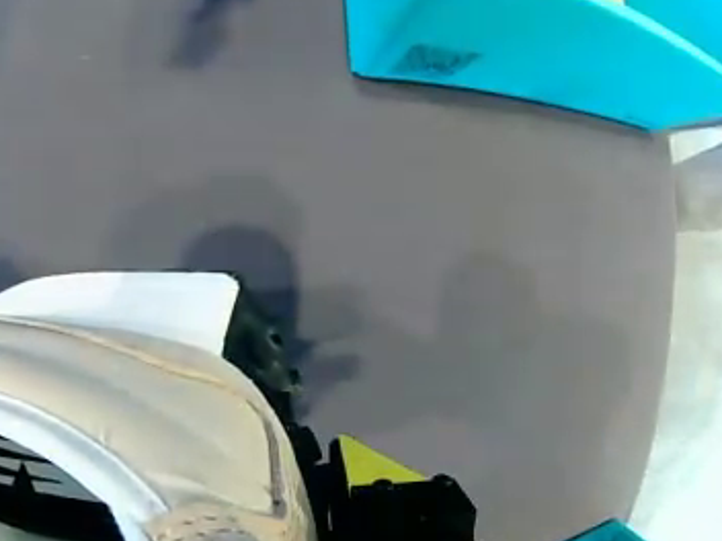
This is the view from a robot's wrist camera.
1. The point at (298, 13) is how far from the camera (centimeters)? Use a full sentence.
The depth of the point at (298, 13) is 24.2 cm.
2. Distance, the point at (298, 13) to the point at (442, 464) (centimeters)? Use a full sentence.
The real-world distance between the point at (298, 13) and the point at (442, 464) is approximately 32.6 cm.
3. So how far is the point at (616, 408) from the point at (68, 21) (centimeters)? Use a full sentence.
A straight line from the point at (616, 408) to the point at (68, 21) would be 54.0 cm long.
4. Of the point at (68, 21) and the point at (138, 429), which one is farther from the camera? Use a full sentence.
Of the pair the point at (138, 429) and the point at (68, 21), the one farther out is the point at (68, 21).
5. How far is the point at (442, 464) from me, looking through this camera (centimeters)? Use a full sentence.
The estimated depth of the point at (442, 464) from the camera is 29.0 cm.
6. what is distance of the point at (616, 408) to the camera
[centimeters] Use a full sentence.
The point at (616, 408) sits 34.3 cm from the camera.
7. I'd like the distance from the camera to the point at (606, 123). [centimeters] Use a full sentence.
The z-distance from the camera to the point at (606, 123) is 31.7 cm.
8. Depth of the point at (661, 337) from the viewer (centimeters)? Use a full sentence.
Along the camera's viewing axis, the point at (661, 337) is 35.6 cm out.
